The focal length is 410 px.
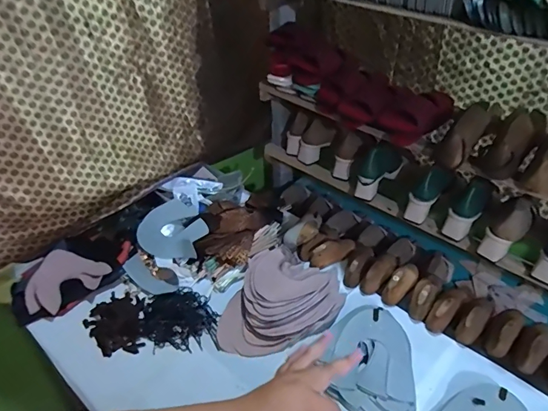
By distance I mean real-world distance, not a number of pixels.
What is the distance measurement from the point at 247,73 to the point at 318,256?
1.994ft

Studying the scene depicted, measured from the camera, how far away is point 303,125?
1172 millimetres

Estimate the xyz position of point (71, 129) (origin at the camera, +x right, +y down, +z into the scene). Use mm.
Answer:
(-496, -186, 986)

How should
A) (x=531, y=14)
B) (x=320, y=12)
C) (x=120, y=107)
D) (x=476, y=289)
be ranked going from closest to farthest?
(x=531, y=14), (x=120, y=107), (x=476, y=289), (x=320, y=12)

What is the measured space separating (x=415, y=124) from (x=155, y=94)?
26.33 inches

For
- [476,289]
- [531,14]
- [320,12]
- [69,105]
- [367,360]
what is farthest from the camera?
[320,12]

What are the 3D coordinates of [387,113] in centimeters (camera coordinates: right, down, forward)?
(24.6, -20.0, 91.3)

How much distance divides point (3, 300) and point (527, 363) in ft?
3.83

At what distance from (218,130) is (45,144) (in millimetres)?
508

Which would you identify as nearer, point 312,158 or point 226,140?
point 312,158

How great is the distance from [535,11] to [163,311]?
34.36 inches

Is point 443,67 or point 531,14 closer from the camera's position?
point 531,14

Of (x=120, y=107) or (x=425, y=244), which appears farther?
(x=425, y=244)

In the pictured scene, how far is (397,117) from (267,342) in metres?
0.55

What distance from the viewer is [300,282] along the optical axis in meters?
0.93

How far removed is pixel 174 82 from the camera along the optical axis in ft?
3.71

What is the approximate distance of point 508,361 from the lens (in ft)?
2.70

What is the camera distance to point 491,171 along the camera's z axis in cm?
79.7

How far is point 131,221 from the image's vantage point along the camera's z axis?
106.0cm

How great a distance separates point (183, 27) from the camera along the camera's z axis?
106.1cm

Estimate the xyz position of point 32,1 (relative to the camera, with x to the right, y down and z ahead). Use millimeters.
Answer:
(-484, -408, 811)

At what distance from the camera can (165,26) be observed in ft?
3.36

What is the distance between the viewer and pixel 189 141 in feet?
4.06
